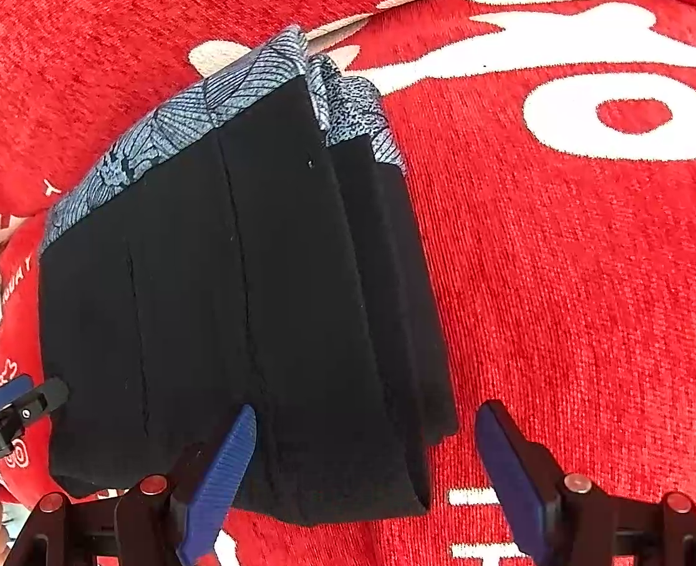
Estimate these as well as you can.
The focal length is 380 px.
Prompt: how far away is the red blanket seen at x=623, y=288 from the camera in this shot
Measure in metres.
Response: roughly 0.133 m

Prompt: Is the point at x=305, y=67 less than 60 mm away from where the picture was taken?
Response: no

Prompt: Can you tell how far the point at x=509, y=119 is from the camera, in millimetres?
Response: roughly 170 mm

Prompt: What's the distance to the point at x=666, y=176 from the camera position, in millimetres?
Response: roughly 131 mm

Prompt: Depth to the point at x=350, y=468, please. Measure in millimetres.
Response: roughly 108 mm

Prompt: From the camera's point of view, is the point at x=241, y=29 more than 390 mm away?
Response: no

